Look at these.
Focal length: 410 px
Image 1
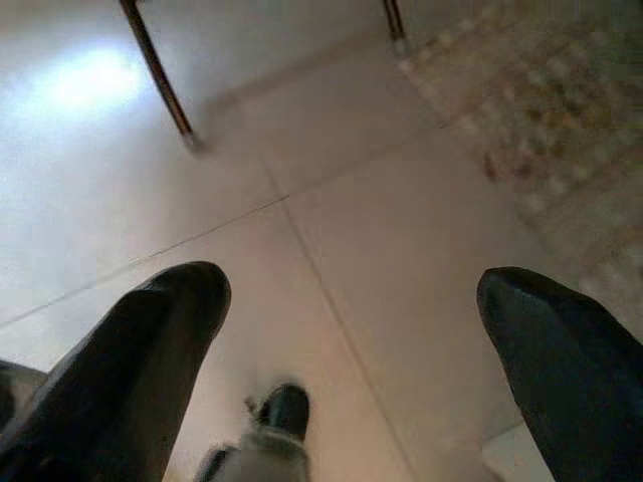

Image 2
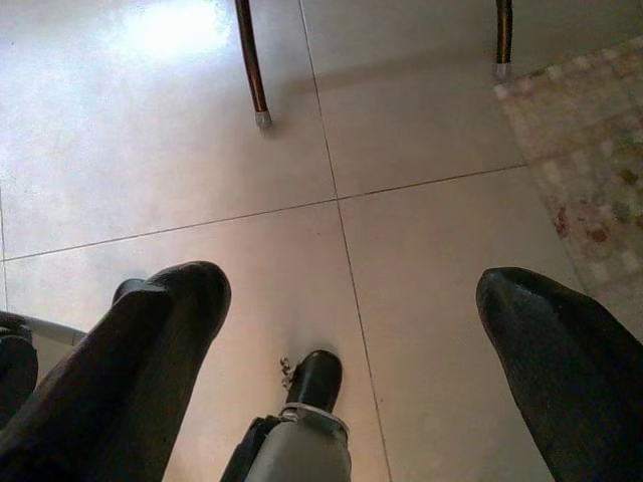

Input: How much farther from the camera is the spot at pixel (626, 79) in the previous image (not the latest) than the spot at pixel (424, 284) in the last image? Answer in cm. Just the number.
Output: 11.8
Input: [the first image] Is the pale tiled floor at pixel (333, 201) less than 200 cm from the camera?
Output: Yep
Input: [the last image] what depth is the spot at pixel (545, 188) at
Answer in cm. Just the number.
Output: 67.6
